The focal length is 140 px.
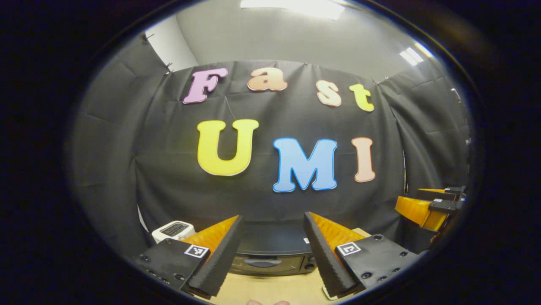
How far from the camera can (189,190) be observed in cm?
62.9

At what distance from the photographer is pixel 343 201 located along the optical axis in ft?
2.272

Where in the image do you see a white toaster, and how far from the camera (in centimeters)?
(173,231), 39.9 centimeters

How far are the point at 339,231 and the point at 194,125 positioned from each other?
0.836 m

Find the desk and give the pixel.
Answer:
(270, 290)

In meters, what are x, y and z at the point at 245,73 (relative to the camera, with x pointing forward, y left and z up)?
(0.775, 0.177, 0.646)

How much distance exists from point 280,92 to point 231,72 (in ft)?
1.355

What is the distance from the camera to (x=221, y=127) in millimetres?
706

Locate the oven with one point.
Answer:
[270,260]

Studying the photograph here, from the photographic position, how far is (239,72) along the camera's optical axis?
0.773 m

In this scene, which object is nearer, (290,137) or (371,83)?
(290,137)

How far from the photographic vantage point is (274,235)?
17.80 inches

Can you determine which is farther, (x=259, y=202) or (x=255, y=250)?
(x=259, y=202)

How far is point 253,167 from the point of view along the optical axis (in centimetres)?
68.8

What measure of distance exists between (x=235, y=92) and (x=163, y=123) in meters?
0.529

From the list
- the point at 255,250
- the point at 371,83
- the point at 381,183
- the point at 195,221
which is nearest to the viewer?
the point at 255,250

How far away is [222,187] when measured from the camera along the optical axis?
65.4 centimetres

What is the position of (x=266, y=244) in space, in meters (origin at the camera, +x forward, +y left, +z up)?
(0.379, 0.015, -0.356)

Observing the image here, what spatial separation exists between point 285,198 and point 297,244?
0.323 meters

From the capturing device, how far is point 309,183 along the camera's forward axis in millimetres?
698
